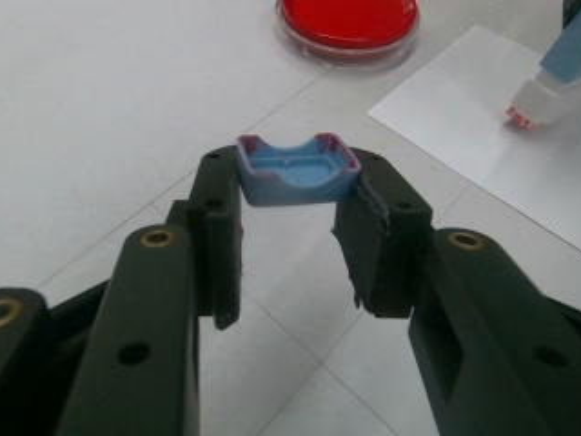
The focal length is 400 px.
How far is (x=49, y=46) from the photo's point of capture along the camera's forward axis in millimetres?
212

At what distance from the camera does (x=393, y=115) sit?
7.77 inches

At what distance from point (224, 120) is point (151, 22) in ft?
0.309

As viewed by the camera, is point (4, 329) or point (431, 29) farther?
point (431, 29)

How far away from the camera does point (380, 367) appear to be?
0.438ft

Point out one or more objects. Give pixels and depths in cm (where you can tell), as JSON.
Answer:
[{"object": "small blue cap", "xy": [293, 180]}, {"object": "paper", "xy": [531, 182], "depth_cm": 18.0}]

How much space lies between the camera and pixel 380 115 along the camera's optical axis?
0.646 feet

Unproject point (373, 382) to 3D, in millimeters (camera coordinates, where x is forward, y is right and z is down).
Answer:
(131, 27, 54)

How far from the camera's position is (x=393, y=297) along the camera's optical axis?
0.086 m

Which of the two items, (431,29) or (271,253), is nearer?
(271,253)

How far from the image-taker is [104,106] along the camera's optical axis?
0.190 meters

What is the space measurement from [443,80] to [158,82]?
0.150 meters

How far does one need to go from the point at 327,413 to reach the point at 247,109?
0.138 meters

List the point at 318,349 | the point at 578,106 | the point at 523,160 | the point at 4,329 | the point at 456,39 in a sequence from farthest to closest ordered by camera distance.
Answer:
the point at 456,39 > the point at 578,106 > the point at 523,160 > the point at 318,349 > the point at 4,329

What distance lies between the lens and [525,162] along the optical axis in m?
0.186

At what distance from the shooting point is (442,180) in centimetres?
17.8

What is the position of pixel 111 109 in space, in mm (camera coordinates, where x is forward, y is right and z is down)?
(189, -88, -53)
